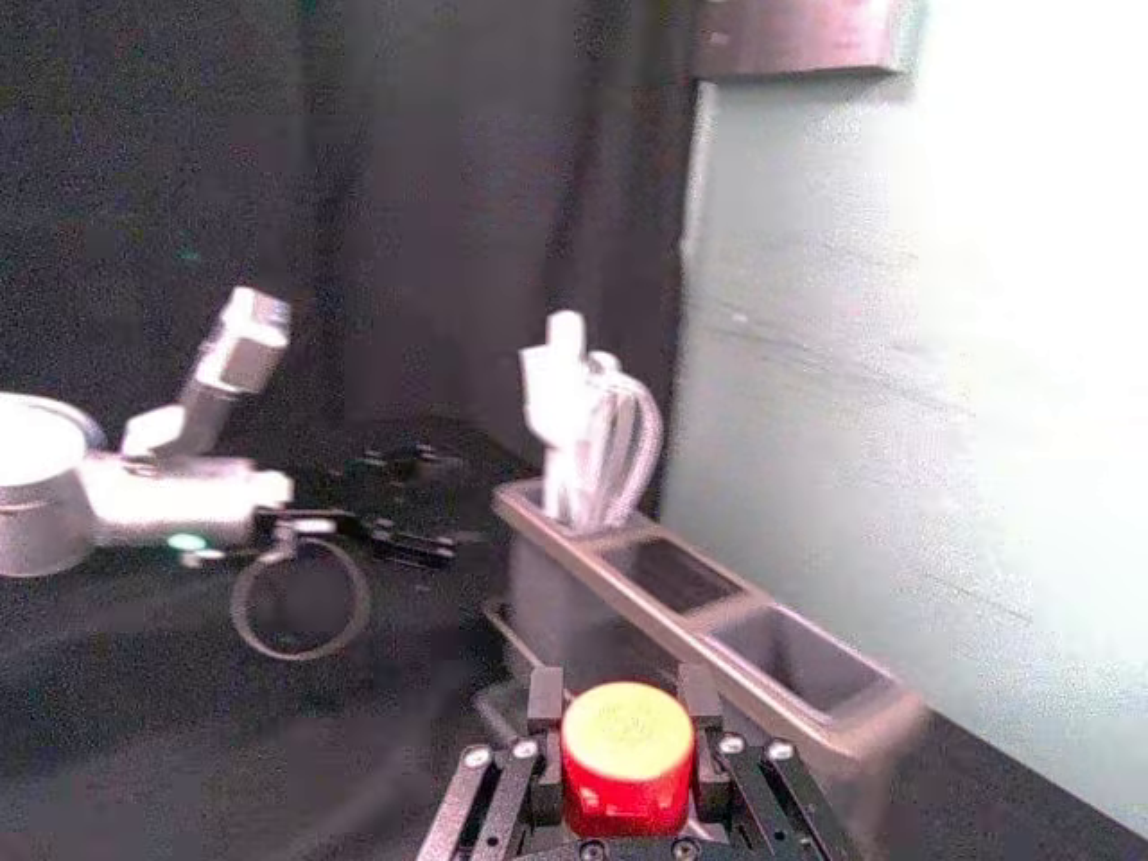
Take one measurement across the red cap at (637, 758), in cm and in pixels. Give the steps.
Real size ≈ 2.4 cm
Endpoints: (562, 758), (695, 758)
Size in pixels = 695 - 562 = 133 px
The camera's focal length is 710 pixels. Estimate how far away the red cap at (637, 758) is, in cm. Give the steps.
Distance from the camera = focal length · real size / size in pixels = 710 · 2.4 / 133 = 12.8 cm
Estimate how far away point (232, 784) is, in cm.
38.8
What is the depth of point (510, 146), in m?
0.871
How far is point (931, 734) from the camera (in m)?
0.485
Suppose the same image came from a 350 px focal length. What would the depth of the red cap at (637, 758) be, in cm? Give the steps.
Distance from the camera = focal length · real size / size in pixels = 350 · 2.4 / 133 = 6.3 cm
